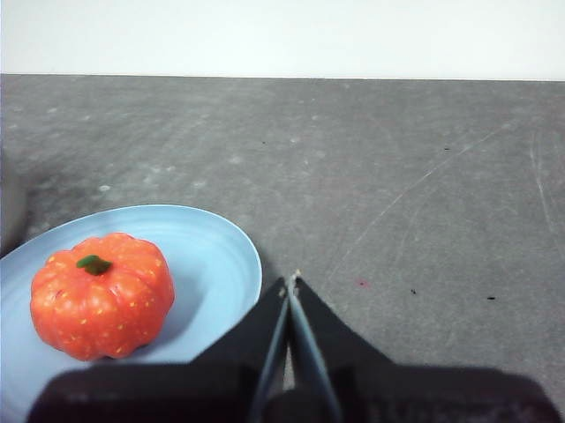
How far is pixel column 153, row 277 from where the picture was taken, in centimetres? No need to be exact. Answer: It's roughly 24 cm from the lens.
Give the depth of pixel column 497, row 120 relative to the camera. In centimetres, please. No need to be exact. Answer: Around 54 cm.
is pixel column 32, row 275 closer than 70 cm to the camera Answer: Yep.
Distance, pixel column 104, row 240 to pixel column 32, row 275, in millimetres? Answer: Estimated: 93 mm.
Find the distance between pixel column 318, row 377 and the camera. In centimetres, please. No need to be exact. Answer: 8 cm or so.
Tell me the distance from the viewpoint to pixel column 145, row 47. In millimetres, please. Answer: 768 mm from the camera.
